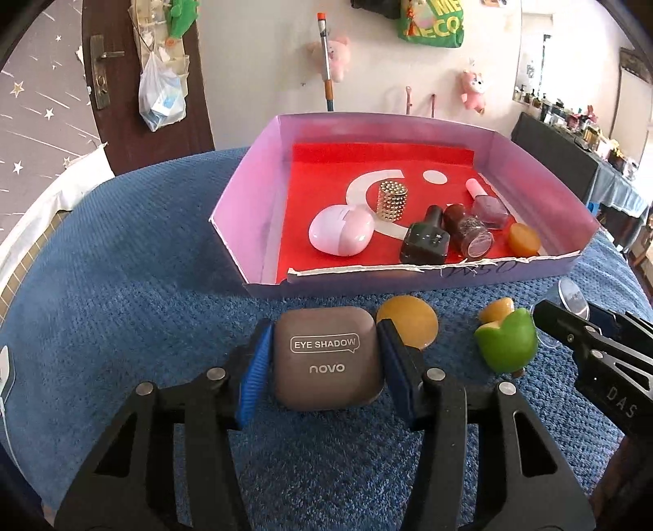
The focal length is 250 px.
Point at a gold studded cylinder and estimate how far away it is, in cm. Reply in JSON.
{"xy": [392, 201], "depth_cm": 21.0}
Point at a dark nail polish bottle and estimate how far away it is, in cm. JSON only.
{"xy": [426, 241], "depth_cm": 17.2}
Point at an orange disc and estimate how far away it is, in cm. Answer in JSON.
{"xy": [408, 327], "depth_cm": 13.2}
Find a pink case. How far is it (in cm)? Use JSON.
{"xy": [340, 235], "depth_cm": 17.4}
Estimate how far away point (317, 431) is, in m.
0.11
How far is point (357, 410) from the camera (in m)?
0.12
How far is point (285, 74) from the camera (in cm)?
97.8
